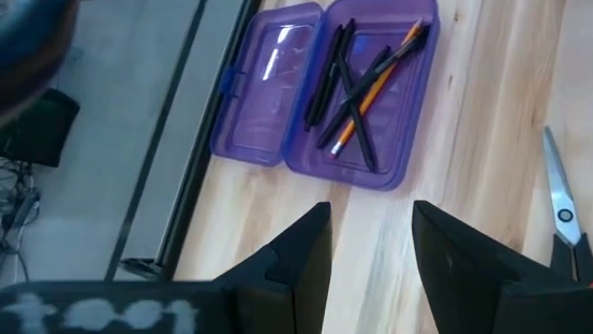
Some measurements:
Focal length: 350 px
- In your own frame, how far and which ways do you need to move to touch the scissors at (564, 218)? Report lengths in m. Leave out the unit. Positive means right and down and forward.
= (0.175, 0.092, 0.158)
- What's the approach-axis offset to the orange pencil at (367, 102) from the fingertips? Report lengths in m. Leave out the unit.
= 0.293
